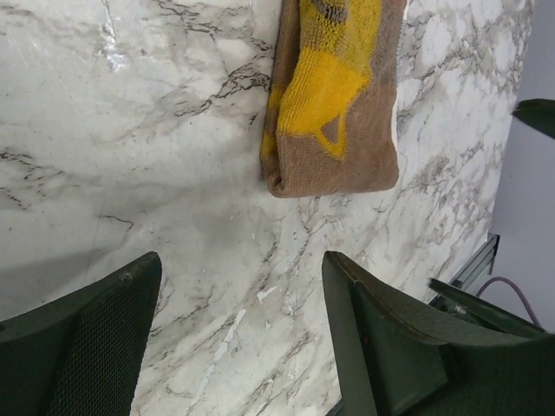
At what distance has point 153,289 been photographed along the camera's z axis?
13.3 centimetres

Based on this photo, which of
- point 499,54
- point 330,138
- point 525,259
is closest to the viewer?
point 330,138

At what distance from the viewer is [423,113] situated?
14.46 inches

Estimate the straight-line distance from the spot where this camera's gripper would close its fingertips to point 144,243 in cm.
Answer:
4.8

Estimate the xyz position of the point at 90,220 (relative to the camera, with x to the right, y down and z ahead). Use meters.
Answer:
(-0.074, 0.005, 0.144)

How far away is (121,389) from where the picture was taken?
0.332ft

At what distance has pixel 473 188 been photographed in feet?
1.89

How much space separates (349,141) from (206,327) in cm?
14.4

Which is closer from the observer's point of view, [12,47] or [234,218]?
[12,47]

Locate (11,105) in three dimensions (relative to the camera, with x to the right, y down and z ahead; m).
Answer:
(-0.086, -0.033, 0.116)

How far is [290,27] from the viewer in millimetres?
191

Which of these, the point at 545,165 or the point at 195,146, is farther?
the point at 545,165

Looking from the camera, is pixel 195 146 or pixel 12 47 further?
pixel 195 146

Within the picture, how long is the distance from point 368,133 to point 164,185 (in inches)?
6.11

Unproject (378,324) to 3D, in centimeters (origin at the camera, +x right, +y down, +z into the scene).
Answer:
(2.2, 2.6, 8.4)

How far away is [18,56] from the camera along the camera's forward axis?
0.376 feet

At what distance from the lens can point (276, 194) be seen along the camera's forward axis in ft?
0.66

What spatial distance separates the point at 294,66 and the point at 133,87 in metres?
0.09

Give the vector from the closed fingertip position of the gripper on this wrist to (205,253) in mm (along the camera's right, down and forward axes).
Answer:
(-23, 3, 46)

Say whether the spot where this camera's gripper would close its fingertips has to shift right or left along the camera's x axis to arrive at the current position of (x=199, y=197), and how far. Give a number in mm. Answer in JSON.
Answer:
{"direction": "left", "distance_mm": 24}

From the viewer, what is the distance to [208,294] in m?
0.20

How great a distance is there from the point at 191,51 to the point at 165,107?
0.03 m

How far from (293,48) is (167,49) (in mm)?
70

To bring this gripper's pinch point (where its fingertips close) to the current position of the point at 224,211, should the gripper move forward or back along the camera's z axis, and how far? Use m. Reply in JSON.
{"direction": "forward", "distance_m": 0.049}

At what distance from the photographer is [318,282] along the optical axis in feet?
0.95

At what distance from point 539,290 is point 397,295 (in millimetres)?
818

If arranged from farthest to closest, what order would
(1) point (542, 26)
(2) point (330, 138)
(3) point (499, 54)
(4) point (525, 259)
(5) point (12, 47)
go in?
(4) point (525, 259), (1) point (542, 26), (3) point (499, 54), (2) point (330, 138), (5) point (12, 47)
